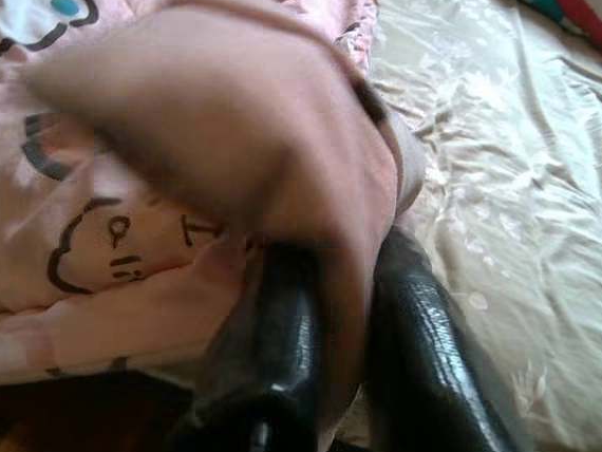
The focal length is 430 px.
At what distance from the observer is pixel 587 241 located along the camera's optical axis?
0.514m

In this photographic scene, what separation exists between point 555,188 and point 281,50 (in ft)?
2.023

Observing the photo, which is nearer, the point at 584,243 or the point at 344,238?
the point at 344,238

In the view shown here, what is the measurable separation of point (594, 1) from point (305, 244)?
1116 millimetres

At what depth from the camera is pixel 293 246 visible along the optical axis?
0.218 feet

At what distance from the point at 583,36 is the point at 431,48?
1.507 feet

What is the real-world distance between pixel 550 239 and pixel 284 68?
0.527 m

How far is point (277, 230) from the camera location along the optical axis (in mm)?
67

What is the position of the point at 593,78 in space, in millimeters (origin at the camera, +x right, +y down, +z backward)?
(587, -296, -850)

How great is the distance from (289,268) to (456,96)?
26.15 inches

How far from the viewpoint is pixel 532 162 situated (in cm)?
61.2

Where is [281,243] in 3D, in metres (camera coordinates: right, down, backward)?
(-0.003, 0.003, -0.067)

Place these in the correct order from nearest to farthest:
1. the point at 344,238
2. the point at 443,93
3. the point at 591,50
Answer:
the point at 344,238, the point at 443,93, the point at 591,50

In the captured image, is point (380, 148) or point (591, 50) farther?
point (591, 50)

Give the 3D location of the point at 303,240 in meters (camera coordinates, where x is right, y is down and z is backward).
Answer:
(0.000, 0.002, -0.065)

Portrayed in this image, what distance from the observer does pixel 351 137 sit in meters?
0.074

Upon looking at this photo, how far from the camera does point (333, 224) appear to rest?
63mm

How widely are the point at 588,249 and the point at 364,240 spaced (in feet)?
1.805

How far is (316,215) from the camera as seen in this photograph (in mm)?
63

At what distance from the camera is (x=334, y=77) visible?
81 mm

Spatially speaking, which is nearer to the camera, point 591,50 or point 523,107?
point 523,107

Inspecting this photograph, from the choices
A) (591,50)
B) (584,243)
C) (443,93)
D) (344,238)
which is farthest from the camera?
(591,50)

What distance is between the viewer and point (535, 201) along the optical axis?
552mm
